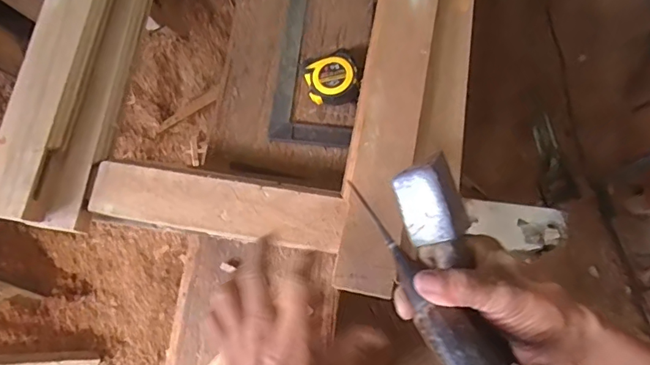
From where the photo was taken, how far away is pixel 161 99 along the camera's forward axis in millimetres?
1145

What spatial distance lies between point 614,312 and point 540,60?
2.243 feet

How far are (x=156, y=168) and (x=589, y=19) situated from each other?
129.7cm

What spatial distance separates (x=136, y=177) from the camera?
56.3 cm

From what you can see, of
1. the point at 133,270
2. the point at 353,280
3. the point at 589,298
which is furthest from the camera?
the point at 589,298

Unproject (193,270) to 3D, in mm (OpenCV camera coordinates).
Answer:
(-165, 111, 608)

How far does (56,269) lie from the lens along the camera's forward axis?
1.096m

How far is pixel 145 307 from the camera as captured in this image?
3.590 ft

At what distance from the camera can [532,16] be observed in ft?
4.486

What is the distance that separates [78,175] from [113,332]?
662mm

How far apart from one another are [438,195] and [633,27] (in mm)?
1363

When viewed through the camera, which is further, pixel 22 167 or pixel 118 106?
pixel 118 106

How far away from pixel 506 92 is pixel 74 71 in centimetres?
109.9

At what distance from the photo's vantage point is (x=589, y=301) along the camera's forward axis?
1.250m

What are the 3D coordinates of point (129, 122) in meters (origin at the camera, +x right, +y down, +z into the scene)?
(-0.446, -0.137, 1.102)

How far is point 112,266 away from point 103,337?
0.525ft

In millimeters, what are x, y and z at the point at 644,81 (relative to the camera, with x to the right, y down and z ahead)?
(849, -270, 1298)

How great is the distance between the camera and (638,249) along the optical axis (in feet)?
4.301

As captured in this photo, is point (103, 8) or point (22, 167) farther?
point (103, 8)

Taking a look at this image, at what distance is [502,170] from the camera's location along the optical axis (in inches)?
51.96

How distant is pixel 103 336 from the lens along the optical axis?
1.101 metres

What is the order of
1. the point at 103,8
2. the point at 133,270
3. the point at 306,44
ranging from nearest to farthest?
the point at 103,8
the point at 306,44
the point at 133,270

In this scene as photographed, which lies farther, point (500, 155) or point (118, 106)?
point (500, 155)
